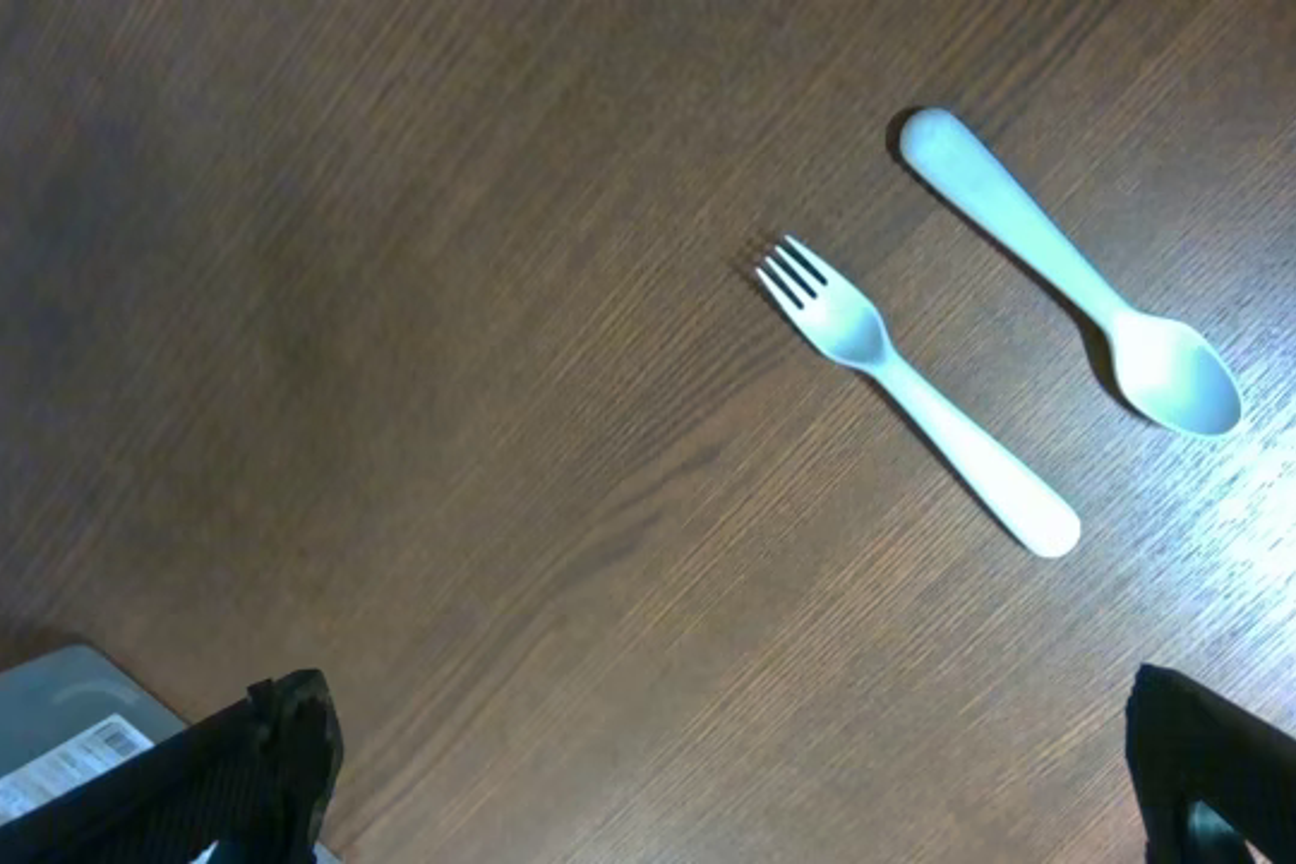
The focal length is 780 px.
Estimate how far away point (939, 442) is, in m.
0.295
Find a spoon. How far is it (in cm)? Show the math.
Location: (1177, 380)
Edge pixels: (913, 116), (1227, 430)
Size in the image = √((1227 − 913)² + (430 − 116)²) = 444 px
Physical size ≈ 16.1 cm
Depth = focal length × physical size ÷ size in the image = 780 × 16.1 ÷ 444 = 28.3 cm
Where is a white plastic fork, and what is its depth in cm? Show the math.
Location: (834, 315)
Edge pixels: (770, 252), (1069, 550)
Size in the image = √((1069 − 770)² + (550 − 252)²) = 422 px
Physical size ≈ 16.1 cm
Depth = focal length × physical size ÷ size in the image = 780 × 16.1 ÷ 422 = 29.8 cm
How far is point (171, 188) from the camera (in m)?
0.311
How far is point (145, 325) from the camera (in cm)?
32.1
